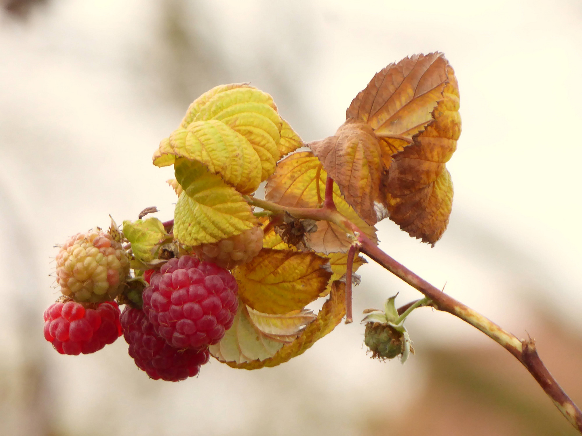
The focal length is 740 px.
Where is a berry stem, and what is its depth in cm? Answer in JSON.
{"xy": [348, 279], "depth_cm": 13.8}
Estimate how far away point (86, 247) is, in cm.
14.2
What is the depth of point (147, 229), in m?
0.148
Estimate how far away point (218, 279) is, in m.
0.143
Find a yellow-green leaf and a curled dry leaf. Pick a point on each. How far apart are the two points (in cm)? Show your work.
Yellow-green leaf: at (308, 334), depth ~ 14.7 cm
Curled dry leaf: at (400, 145), depth ~ 15.7 cm
Offset in the image plane ~ 4.3 cm
Depth offset = 15.7 - 14.7 = 1.0 cm
Distance = sqrt(offset in the image plane**2 + depth offset**2) = sqrt(4.3**2 + 1.0**2) = 4.4 cm
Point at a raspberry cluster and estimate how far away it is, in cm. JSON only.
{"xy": [150, 309], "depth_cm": 14.3}
